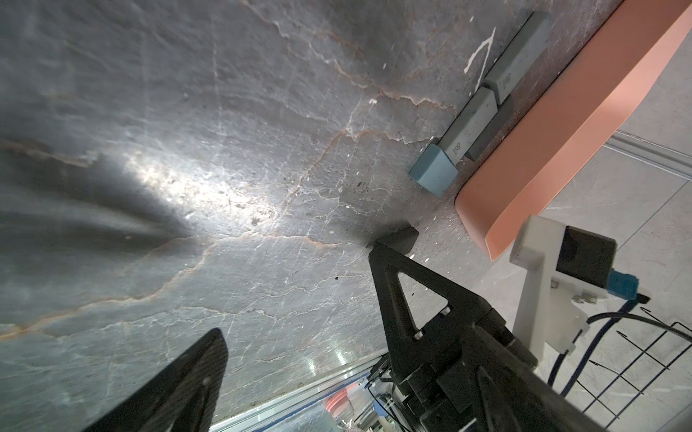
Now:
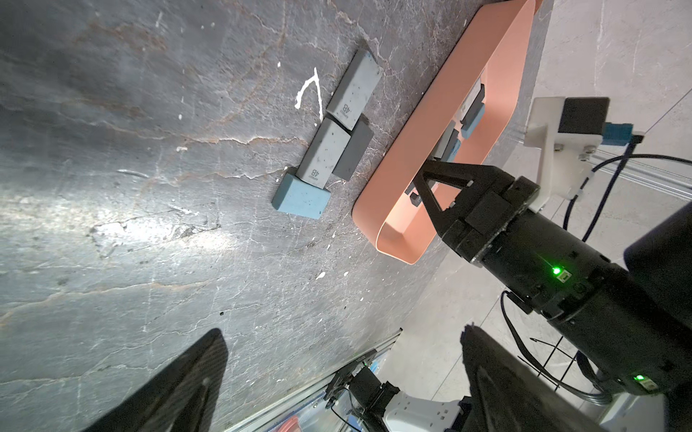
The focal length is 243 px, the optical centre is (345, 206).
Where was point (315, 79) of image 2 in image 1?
[490, 41]
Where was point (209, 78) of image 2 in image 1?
[419, 26]
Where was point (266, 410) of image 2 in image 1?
[328, 378]
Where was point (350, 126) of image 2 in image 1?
[502, 100]
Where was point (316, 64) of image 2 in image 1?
[497, 23]
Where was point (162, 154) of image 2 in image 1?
[359, 105]
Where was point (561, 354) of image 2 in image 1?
[625, 383]
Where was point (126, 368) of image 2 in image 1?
[263, 314]
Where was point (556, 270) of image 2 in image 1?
out of view
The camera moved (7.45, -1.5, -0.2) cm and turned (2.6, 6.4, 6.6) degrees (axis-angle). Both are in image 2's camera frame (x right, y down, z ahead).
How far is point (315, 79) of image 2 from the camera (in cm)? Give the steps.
In image 1: (490, 41)
Lens distortion: small, but non-square pixels can throw off triangulation
Depth ≈ 15.1 cm
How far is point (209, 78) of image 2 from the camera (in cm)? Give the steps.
In image 1: (419, 26)
Lens distortion: small, but non-square pixels can throw off triangulation
Depth ≈ 11.2 cm
